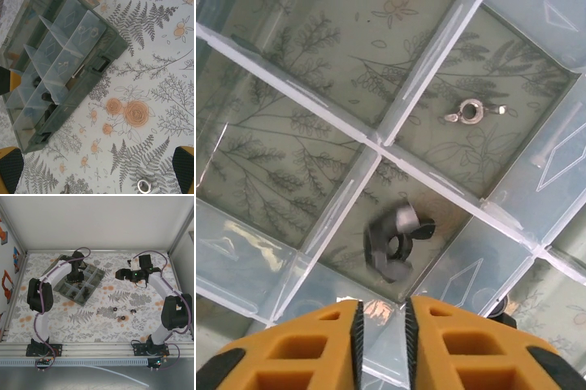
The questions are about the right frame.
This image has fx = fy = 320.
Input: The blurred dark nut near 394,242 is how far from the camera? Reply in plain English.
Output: The blurred dark nut near 394,242 has a depth from the camera of 167 millimeters.
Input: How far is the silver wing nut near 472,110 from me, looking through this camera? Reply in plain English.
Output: Looking through the camera, the silver wing nut near 472,110 is about 154 millimeters away.
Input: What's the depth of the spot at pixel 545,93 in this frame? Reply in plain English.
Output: The camera sees the spot at pixel 545,93 at a depth of 154 millimeters.
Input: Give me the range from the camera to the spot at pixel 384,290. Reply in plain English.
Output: The camera is separated from the spot at pixel 384,290 by 176 millimeters.
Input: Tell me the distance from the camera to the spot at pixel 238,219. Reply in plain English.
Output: The distance from the camera to the spot at pixel 238,219 is 158 millimeters.
